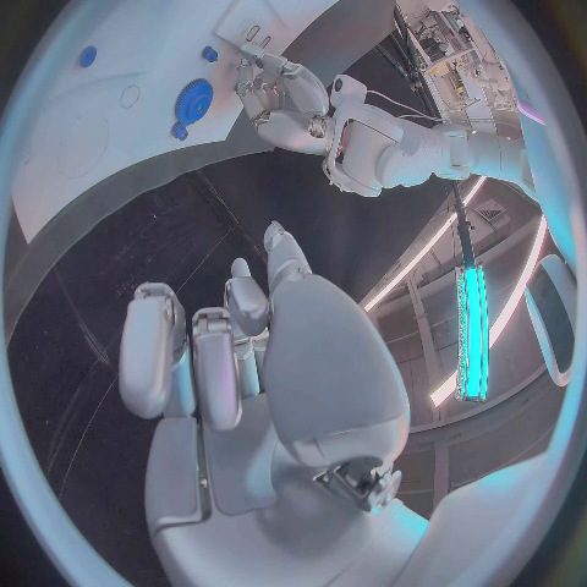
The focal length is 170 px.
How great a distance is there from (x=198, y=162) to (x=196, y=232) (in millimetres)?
567

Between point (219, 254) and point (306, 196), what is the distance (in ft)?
1.911

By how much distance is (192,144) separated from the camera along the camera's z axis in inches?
9.25

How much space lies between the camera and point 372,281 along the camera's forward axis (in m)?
1.213

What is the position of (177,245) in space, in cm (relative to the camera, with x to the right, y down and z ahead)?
(-54.3, -19.0, 69.9)

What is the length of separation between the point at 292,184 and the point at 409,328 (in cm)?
256.6

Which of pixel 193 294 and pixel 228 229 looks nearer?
pixel 193 294

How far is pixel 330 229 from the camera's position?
102.8 centimetres

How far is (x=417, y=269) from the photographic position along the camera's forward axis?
255.5cm

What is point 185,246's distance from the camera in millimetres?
727

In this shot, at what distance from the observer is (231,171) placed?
85.3 cm

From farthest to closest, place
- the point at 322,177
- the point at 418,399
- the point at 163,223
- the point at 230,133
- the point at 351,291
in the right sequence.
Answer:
the point at 418,399, the point at 351,291, the point at 322,177, the point at 163,223, the point at 230,133

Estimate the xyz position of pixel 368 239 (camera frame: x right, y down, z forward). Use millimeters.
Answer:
(574, -307, 1063)

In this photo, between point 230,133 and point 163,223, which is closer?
point 230,133

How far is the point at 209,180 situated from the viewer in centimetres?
85.8

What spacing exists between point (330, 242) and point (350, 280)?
30.2cm

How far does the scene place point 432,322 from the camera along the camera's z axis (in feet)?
6.210

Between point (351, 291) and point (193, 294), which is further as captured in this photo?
point (351, 291)

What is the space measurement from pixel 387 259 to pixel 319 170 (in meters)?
0.744

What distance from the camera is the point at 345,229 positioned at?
3.381ft

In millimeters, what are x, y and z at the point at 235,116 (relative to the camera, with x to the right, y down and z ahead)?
(-112, -305, 267)

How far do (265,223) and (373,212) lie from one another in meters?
0.725

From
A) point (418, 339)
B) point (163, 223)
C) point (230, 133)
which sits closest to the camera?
point (230, 133)
